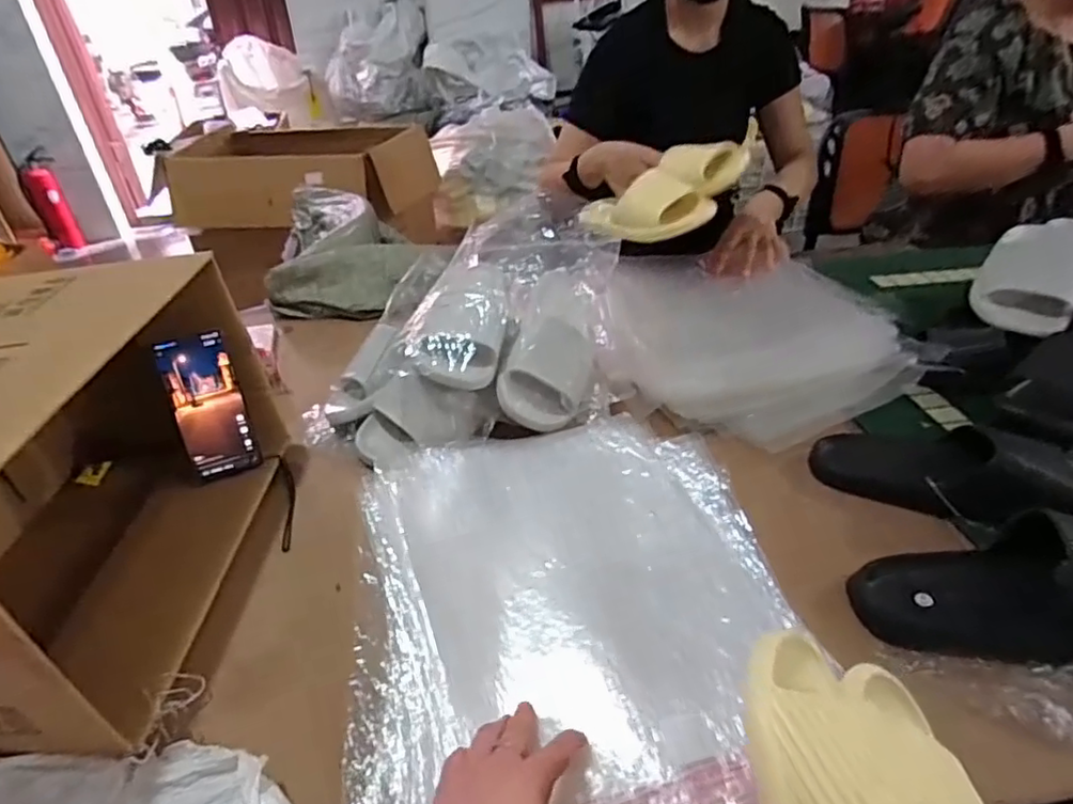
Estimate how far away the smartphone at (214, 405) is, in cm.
70.6
